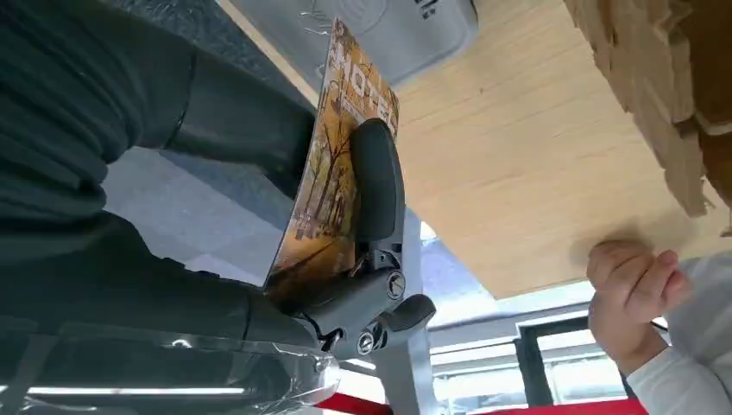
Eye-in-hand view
- From where this photo was taken, how far away is the pale sensor located at (380, 30)?
A: 187mm
B: 60mm
C: 106mm
D: 330mm
- A
- From where this photo was taken, how far away is the spot at pixel (668, 296)?
A: 1214mm
B: 689mm
C: 391mm
D: 2139mm
- C
- From where this photo was taken, how far away is the spot at pixel (553, 365)?
A: 5312mm
B: 1045mm
C: 3090mm
D: 1797mm
- C
- From where this photo was taken, how far away is the spot at pixel (393, 17)?
A: 389mm
B: 181mm
- B
